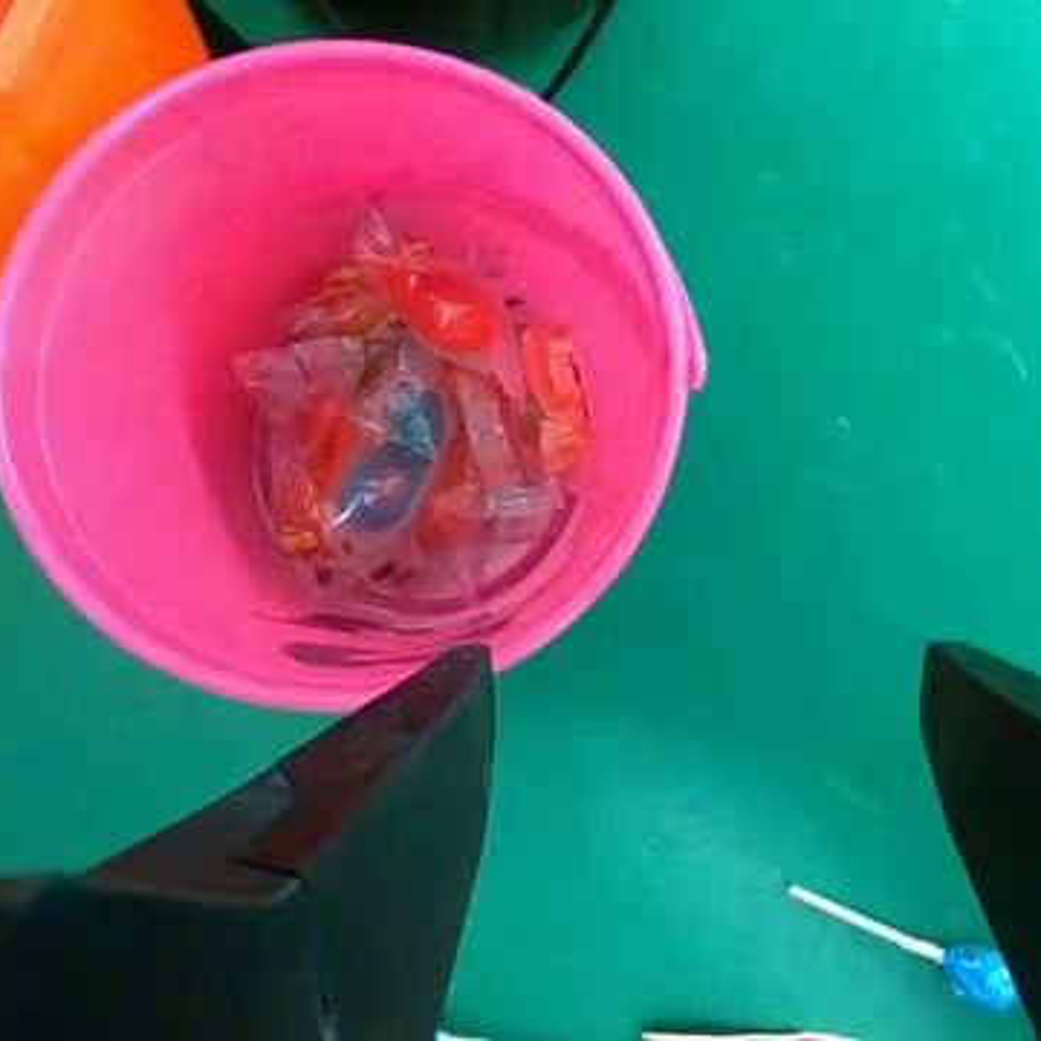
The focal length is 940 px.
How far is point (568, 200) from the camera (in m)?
0.225
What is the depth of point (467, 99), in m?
0.211
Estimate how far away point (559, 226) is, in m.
0.237
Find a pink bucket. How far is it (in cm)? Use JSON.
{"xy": [192, 221], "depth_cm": 23.0}
